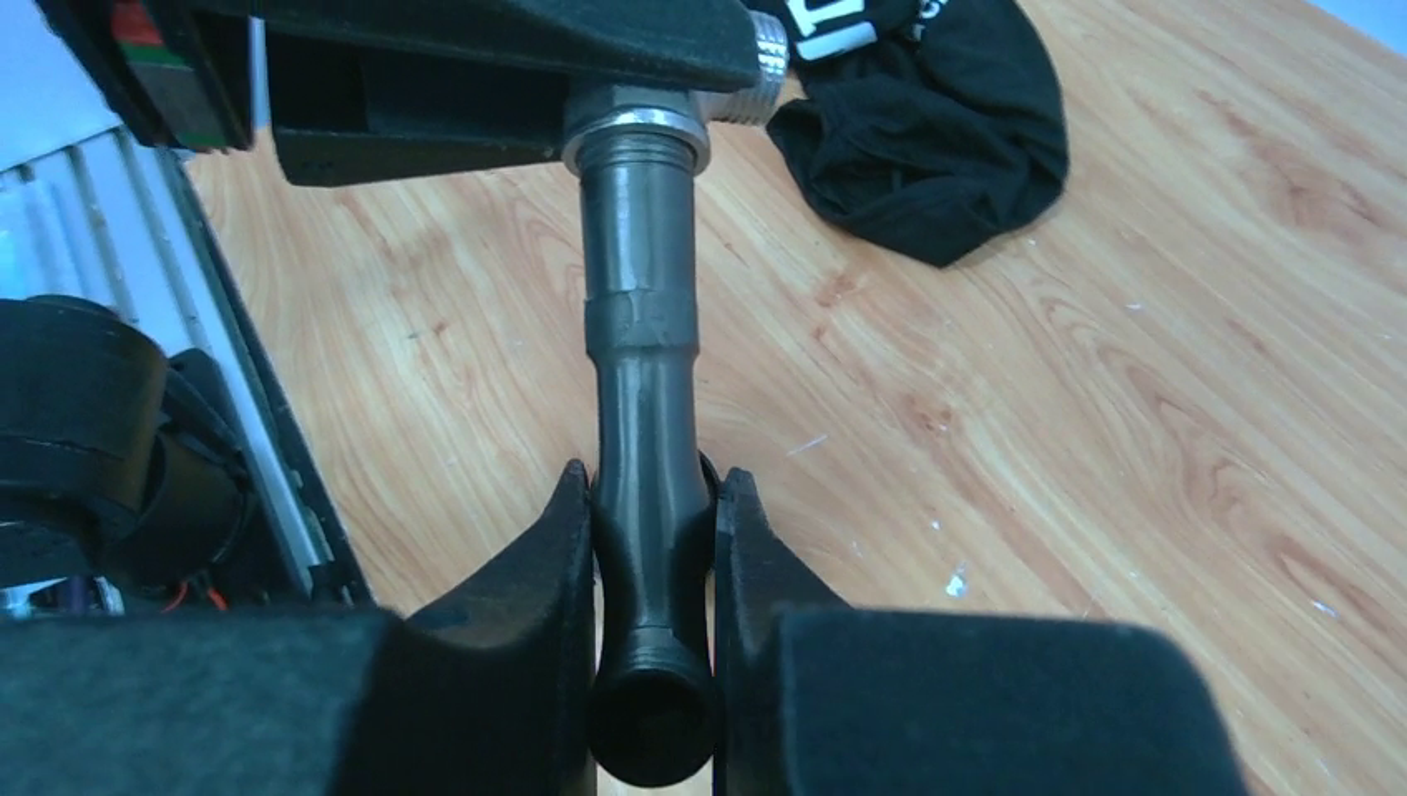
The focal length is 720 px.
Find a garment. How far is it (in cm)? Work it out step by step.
Position in the image: (921, 136)
Edge pixels: (769, 133), (1066, 133)
Apparent span = 1066 - 769 = 297 px
True span ≈ 17.1 cm
Distance from the camera = focal length * true span / apparent span = 720 * 17.1 / 297 = 41.5 cm
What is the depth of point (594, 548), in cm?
10.0
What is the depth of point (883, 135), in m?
0.418
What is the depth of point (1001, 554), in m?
0.327
